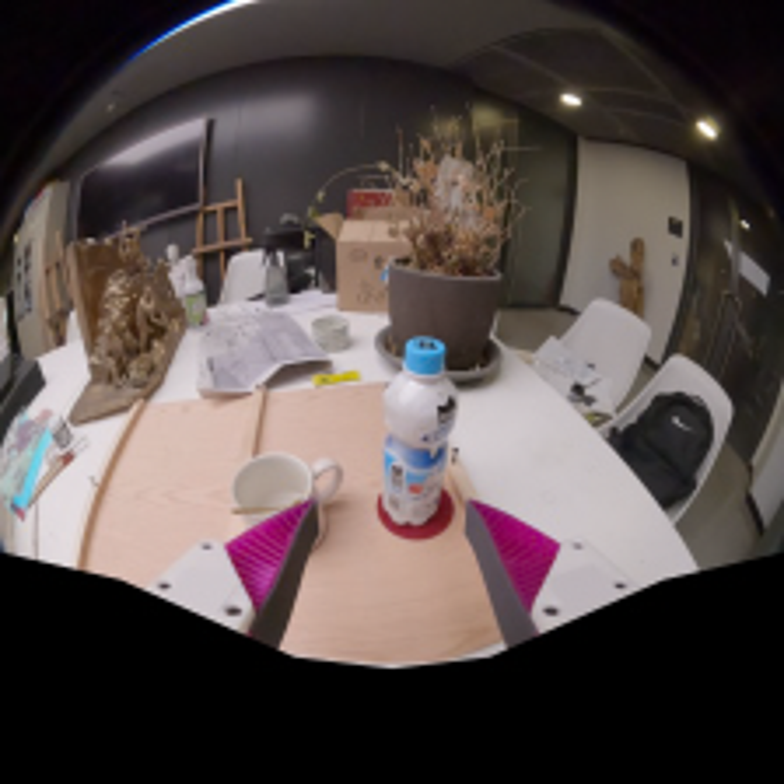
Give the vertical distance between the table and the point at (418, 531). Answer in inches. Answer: 0.0 in.
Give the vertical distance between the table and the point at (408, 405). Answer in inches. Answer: 6.3 in.
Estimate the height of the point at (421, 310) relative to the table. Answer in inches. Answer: 5.3 in.
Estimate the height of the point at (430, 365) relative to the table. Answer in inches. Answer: 7.5 in.
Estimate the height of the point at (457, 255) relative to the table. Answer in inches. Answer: 9.2 in.
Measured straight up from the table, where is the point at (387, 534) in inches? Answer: 0.0 in.
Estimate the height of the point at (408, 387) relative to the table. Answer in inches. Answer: 6.7 in.
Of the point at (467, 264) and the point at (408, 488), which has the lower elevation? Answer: The point at (408, 488).
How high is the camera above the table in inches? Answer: 11.9 in.
